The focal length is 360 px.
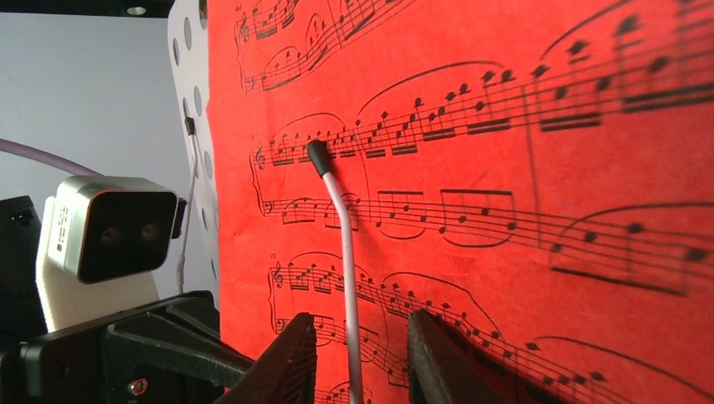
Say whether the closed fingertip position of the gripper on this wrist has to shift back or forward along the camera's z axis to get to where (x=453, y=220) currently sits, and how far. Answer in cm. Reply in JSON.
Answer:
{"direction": "back", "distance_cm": 2.1}

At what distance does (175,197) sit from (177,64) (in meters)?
0.148

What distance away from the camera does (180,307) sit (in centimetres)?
17.5

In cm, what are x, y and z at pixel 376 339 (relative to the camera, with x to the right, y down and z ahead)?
(0.5, 3.8, 10.2)

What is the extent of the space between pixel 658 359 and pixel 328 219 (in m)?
0.081

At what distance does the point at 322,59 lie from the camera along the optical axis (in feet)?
0.334

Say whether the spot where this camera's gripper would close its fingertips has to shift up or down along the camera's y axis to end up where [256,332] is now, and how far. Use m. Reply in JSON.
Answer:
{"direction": "down", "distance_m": 0.018}

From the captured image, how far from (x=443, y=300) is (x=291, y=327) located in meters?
0.035

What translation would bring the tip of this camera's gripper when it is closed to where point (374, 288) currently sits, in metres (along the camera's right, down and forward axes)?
(0.002, -0.011, 0.004)

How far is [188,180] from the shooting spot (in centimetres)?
74.3

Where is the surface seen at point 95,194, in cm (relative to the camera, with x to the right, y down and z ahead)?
(-10.6, -0.4, 14.4)

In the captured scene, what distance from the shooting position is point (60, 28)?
0.613m

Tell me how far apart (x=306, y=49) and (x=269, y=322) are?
10.2 centimetres

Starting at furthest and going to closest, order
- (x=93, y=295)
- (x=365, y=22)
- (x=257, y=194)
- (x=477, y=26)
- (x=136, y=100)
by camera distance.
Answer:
(x=136, y=100)
(x=93, y=295)
(x=257, y=194)
(x=365, y=22)
(x=477, y=26)

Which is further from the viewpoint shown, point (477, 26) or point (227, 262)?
point (227, 262)

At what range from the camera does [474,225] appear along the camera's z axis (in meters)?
0.071

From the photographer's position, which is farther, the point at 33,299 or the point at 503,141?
the point at 33,299

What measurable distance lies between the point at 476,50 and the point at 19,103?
0.785 m

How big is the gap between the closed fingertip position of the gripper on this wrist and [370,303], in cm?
0.9

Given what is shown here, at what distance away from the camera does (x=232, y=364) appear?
0.139 metres

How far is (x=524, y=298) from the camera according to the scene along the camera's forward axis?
0.218 ft

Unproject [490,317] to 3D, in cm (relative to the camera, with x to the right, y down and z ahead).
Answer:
(2.7, 2.3, 7.2)

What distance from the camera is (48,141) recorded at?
1.987ft

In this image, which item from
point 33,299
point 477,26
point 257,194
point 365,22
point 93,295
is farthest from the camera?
point 33,299

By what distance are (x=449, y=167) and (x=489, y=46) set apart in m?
0.023

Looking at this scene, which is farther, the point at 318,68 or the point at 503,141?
the point at 318,68

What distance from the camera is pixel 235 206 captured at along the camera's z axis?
5.80 inches
